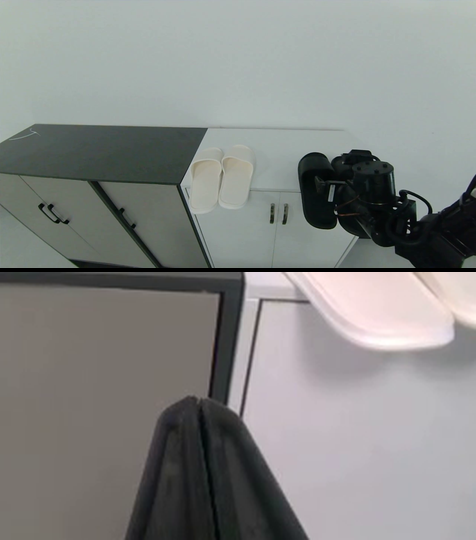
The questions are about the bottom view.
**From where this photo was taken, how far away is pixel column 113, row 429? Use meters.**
0.417 meters

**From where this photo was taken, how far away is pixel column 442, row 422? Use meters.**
0.429 meters

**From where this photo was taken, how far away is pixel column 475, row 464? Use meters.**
0.461 meters

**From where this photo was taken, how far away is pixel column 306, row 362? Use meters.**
0.383 meters

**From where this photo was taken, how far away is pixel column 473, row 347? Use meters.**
0.388 meters

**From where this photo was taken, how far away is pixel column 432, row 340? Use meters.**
0.300 meters

